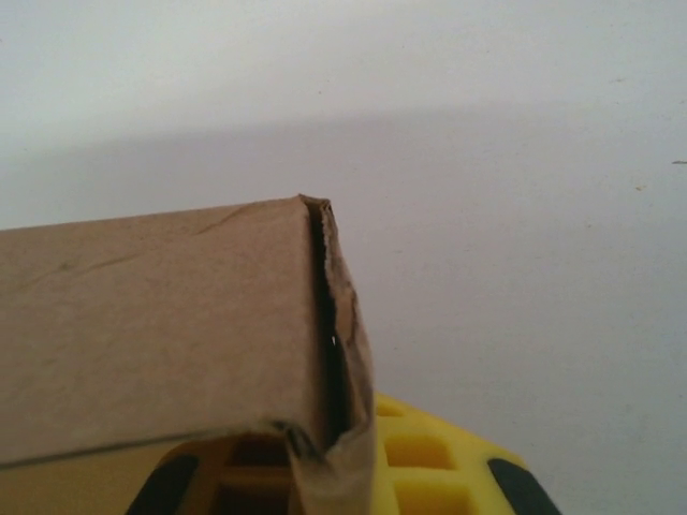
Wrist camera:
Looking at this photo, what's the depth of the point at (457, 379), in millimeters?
128 mm
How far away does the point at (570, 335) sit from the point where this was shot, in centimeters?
12.2 cm
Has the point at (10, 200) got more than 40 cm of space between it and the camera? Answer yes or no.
no
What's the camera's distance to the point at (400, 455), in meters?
0.073 m
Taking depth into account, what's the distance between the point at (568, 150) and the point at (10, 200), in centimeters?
25.9 cm
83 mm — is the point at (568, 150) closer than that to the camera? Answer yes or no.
no
